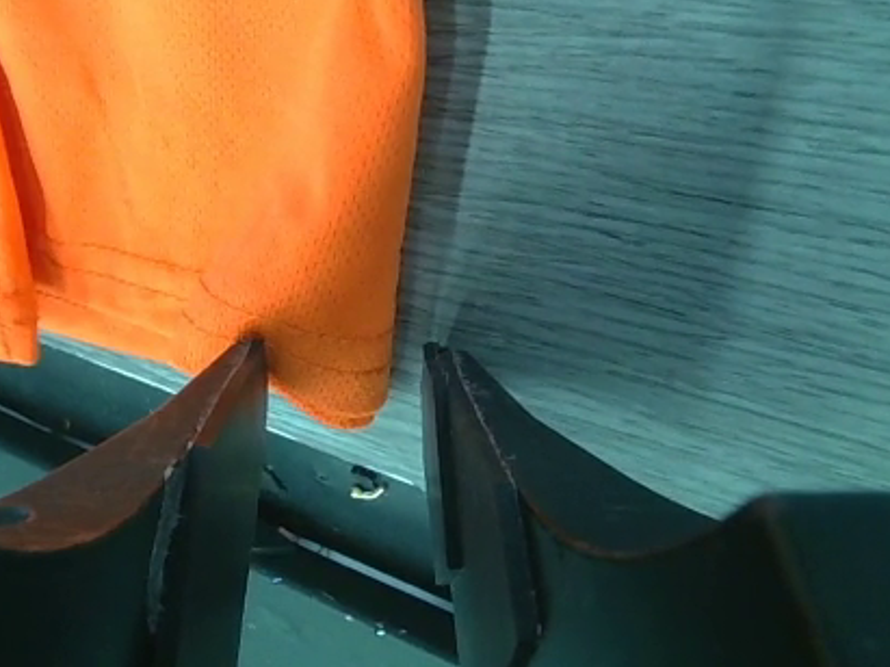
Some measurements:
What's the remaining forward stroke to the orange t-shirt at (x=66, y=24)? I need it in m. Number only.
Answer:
0.053
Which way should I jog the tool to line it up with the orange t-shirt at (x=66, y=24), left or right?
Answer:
left
